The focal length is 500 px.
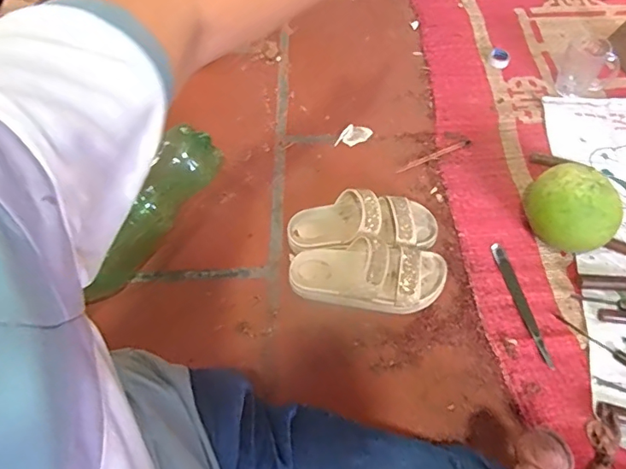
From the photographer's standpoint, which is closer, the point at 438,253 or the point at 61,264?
the point at 61,264

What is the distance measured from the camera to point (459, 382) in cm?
68.3

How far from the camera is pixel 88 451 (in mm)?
225

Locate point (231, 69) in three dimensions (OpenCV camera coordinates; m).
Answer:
(-0.160, -0.330, 0.981)

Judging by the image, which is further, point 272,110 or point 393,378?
point 272,110

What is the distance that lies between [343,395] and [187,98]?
563mm

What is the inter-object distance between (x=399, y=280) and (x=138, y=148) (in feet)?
1.651

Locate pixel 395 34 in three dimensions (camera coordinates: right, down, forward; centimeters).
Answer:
(18.2, -43.9, 103.3)

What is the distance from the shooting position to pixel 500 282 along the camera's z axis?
0.748m

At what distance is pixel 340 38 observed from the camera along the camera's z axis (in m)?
1.033

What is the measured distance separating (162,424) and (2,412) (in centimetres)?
26.9

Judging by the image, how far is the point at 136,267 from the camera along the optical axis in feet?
2.546

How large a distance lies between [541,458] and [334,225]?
429 mm

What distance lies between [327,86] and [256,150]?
0.681 ft

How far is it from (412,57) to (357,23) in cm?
16.0

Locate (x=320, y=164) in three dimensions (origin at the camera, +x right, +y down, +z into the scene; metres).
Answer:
(0.016, -0.127, 0.879)

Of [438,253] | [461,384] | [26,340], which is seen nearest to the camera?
[26,340]

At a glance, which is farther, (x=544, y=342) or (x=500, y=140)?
(x=500, y=140)

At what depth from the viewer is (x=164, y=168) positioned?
2.564ft

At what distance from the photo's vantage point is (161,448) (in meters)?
0.414

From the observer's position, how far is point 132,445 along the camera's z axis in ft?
0.870

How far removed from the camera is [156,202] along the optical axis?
0.784 meters

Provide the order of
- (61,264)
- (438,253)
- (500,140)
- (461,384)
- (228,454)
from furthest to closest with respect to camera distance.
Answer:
1. (500,140)
2. (438,253)
3. (461,384)
4. (228,454)
5. (61,264)
